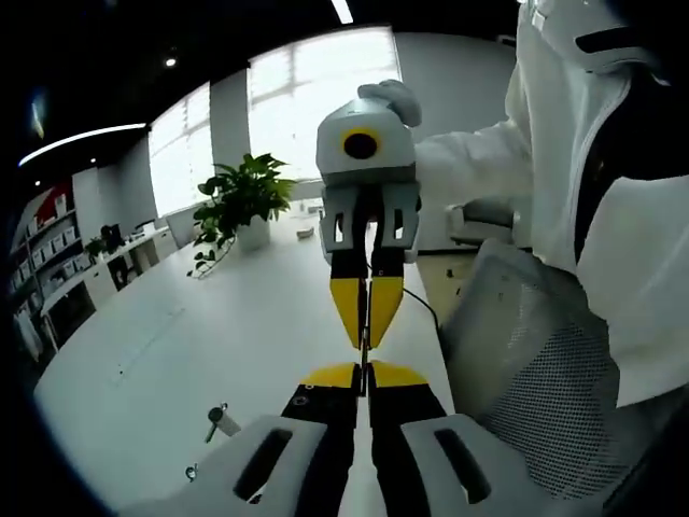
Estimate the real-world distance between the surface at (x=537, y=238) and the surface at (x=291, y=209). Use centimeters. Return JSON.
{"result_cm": 151.6}
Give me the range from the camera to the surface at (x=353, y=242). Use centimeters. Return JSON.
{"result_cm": 16.6}
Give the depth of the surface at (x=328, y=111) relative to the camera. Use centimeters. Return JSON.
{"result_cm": 199.1}
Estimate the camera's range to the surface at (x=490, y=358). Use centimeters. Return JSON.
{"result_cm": 23.1}
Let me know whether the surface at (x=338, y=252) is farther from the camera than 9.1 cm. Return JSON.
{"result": true}
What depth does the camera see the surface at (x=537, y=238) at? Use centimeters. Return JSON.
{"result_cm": 18.9}
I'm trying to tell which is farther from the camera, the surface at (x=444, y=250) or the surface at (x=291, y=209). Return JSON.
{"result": "surface at (x=444, y=250)"}
